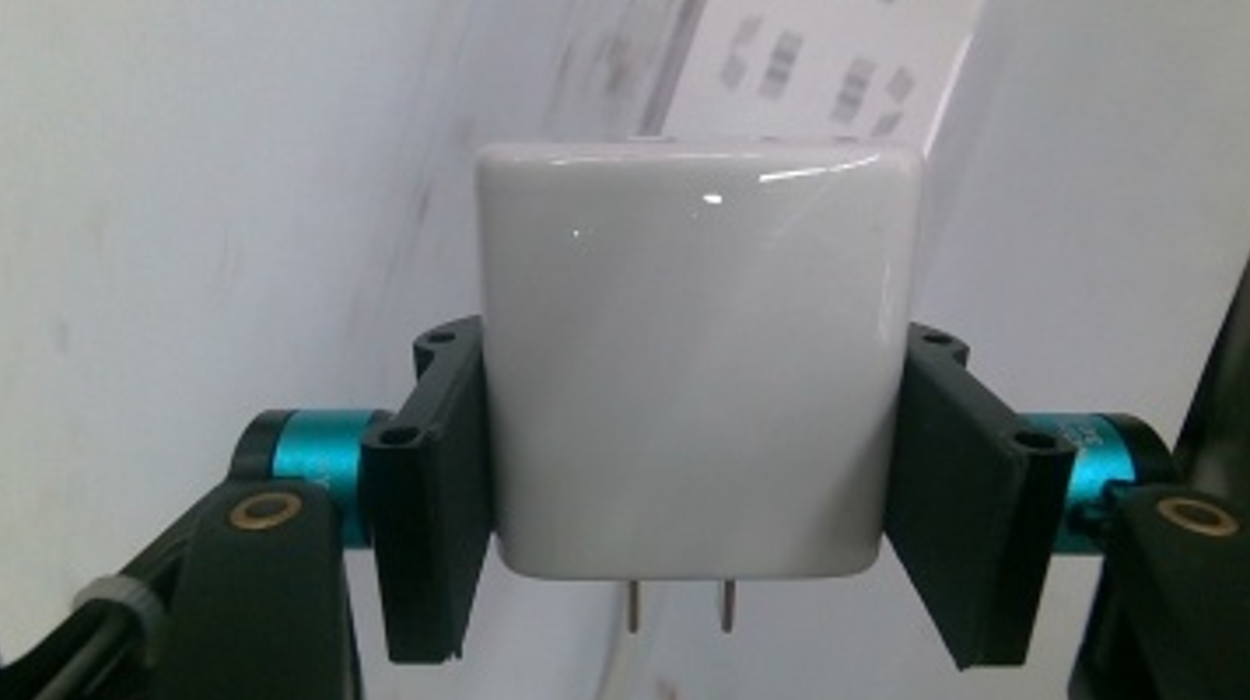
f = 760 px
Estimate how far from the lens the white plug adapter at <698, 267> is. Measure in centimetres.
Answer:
Approximately 8.8 cm.
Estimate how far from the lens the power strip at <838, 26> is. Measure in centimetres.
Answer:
Approximately 26.2 cm.
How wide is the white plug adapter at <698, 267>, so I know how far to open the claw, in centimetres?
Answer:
About 5.0 cm, judging by the image.
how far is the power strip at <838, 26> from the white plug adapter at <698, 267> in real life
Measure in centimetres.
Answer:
21.6 cm or so.
